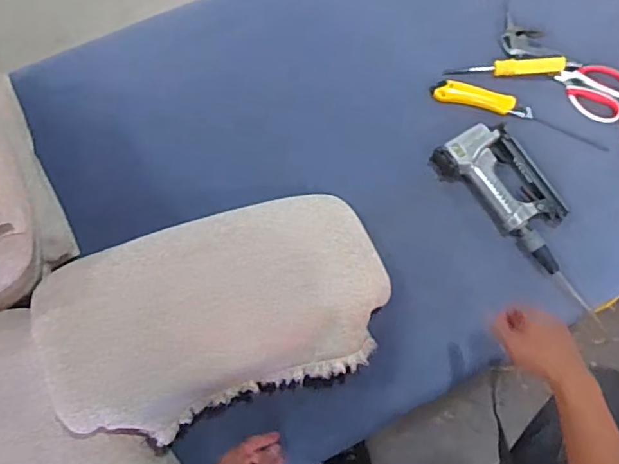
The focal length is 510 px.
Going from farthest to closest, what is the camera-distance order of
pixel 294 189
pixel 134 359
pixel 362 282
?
pixel 294 189 > pixel 362 282 > pixel 134 359

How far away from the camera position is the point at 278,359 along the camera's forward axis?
0.681 m

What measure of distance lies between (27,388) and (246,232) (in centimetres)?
32.0

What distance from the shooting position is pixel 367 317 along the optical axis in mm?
721

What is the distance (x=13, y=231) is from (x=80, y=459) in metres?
0.282

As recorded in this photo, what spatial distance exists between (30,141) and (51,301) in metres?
0.354

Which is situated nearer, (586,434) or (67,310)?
(586,434)

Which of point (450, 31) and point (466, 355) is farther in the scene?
point (450, 31)

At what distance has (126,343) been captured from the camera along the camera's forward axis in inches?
24.19

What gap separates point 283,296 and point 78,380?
0.262 meters

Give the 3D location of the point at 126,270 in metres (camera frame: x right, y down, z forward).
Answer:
(-0.229, 0.048, 0.652)

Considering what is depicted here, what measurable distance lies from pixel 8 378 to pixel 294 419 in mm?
362

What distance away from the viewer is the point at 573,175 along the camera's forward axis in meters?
0.819

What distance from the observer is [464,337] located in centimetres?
76.3

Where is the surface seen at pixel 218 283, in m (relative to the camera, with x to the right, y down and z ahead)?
(-0.118, 0.067, 0.676)

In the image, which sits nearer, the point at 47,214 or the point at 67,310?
the point at 67,310

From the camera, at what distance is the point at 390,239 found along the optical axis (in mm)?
807

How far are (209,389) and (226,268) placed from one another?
0.155 meters

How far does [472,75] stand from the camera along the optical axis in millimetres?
868

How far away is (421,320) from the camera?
76.9cm

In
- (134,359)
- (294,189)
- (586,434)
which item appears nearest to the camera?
(586,434)

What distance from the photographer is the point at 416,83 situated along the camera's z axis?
86.4 centimetres

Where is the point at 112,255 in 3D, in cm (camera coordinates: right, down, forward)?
(-25.3, 3.0, 66.7)
